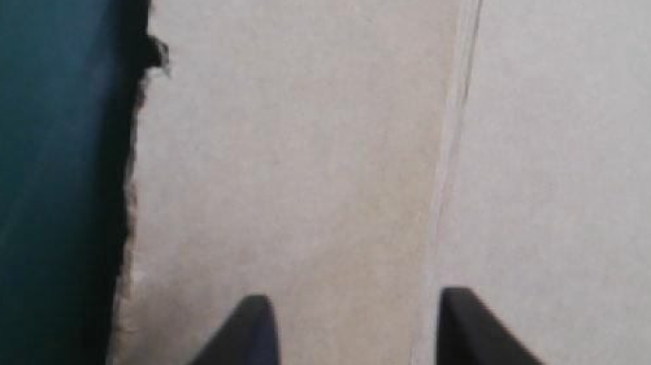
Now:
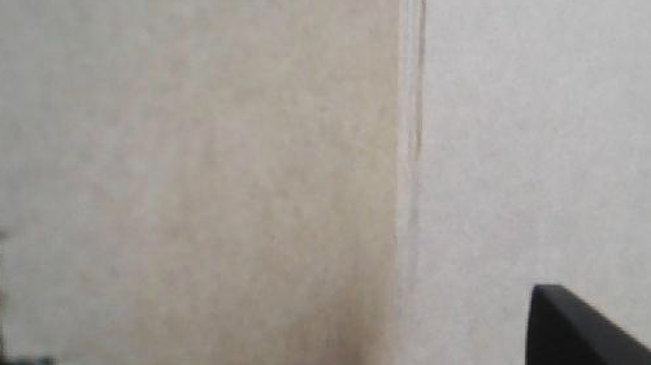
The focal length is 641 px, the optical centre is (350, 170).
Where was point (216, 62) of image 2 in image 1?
out of view
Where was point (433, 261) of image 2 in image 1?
[467, 189]
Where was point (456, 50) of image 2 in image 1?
[501, 35]
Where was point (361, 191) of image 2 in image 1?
[418, 109]
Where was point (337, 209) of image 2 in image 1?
[399, 112]
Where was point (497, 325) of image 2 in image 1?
[515, 261]
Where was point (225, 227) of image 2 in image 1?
[327, 87]
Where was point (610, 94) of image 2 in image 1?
[627, 101]
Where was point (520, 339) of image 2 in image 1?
[534, 281]
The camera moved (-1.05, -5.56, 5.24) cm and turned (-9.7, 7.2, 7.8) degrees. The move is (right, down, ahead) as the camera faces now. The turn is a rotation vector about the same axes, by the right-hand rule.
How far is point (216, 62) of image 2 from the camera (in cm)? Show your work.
In image 1: out of view, so can't triangulate
Depth ≈ 10.0 cm
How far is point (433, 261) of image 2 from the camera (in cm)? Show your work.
In image 1: (467, 189)
Lens distortion: small
Corrected for the turn = (467, 189) rotated by (9.7, -7.2, -7.8) degrees = (380, 70)
Disparity in y = 70 - 261 = -191 px
Pixels from centre = 70 - 170 = -100 px
Depth = (focal length · move down - pixels from centre · move ahead) / disparity = (641 · (-5.56) - (-100) · 5.24) / (-191) = (-3563.96 - (-524)) / (-191) = -3039.96 / (-191) = 15.9 cm
